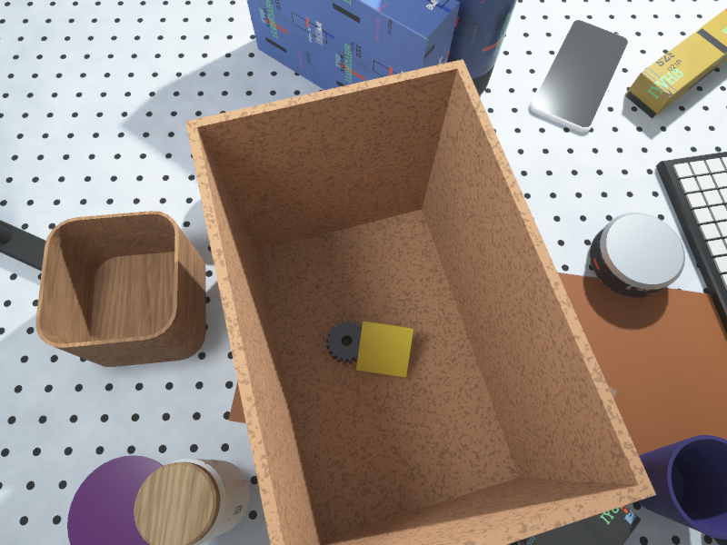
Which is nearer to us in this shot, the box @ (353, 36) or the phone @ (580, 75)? box
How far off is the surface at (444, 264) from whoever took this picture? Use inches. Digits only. 21.3
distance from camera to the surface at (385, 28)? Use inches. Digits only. 18.9
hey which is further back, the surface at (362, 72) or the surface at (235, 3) surface at (235, 3)
